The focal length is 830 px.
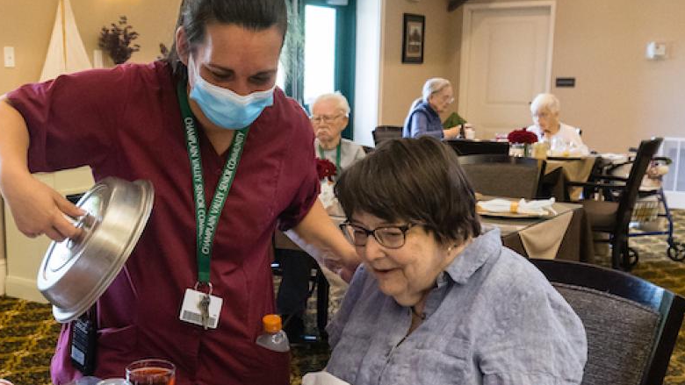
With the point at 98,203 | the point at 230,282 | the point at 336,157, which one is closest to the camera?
the point at 98,203

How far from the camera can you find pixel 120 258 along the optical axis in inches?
47.2

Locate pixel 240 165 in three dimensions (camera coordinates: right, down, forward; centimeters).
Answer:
(-21, -5, 168)

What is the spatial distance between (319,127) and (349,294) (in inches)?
125

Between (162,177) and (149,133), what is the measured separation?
9 centimetres

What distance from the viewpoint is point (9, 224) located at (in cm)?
502

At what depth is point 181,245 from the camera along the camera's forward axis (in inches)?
62.5

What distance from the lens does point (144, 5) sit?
588 centimetres

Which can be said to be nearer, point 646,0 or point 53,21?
point 53,21

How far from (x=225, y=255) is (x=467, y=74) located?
368 inches

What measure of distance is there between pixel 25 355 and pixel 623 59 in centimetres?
788

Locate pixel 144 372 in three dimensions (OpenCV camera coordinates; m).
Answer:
(-0.30, 0.27, 1.20)

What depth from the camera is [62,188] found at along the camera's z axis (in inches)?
190

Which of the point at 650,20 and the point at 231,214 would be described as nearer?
the point at 231,214

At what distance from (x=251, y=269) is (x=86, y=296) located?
0.52 m

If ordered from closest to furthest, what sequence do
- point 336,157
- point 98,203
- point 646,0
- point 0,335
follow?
point 98,203, point 0,335, point 336,157, point 646,0

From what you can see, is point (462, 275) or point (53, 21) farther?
point (53, 21)

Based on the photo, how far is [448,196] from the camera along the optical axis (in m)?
1.49

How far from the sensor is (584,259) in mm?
4861

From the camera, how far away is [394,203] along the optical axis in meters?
1.48

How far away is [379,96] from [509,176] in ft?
14.6

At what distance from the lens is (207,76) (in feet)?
5.06

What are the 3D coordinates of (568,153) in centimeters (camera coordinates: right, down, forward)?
(171, -29, 669)
